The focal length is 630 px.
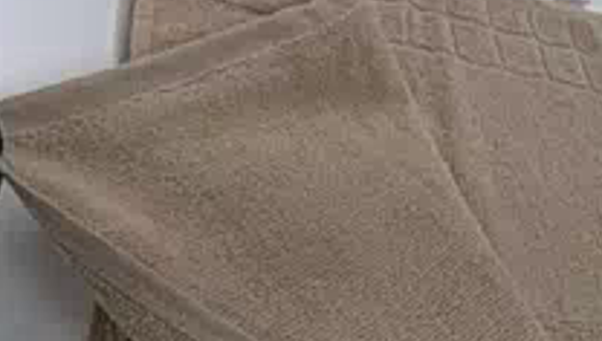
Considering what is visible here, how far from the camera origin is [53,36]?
10.41 inches

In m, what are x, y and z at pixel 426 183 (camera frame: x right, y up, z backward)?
(0.055, -0.006, -0.292)

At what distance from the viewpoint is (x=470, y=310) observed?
269 millimetres

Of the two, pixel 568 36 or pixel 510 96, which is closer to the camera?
pixel 510 96

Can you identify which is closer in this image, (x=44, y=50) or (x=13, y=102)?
(x=13, y=102)

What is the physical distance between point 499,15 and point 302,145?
179 millimetres

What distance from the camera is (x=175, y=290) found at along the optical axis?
21.8cm

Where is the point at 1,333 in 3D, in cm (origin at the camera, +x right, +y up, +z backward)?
(-10.1, -5.5, -19.9)

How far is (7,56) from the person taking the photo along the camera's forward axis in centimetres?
25.0

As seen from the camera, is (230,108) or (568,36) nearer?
(230,108)

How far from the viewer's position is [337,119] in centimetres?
29.3

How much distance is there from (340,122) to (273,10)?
0.221 feet

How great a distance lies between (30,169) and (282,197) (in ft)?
0.328

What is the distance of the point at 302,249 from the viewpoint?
25.3cm

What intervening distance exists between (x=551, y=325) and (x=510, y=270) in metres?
0.028

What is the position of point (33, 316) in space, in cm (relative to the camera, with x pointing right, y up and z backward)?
(-9.2, -5.1, -20.6)

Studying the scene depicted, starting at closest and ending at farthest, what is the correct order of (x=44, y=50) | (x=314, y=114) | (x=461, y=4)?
(x=44, y=50) < (x=314, y=114) < (x=461, y=4)

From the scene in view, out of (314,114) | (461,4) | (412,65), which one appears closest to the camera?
(314,114)

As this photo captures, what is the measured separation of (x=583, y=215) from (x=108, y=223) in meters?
0.237

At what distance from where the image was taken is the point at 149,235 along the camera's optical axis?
0.753ft

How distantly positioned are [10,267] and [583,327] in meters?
0.244

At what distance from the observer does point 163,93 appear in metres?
0.254

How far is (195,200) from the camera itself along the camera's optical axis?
24.4 cm
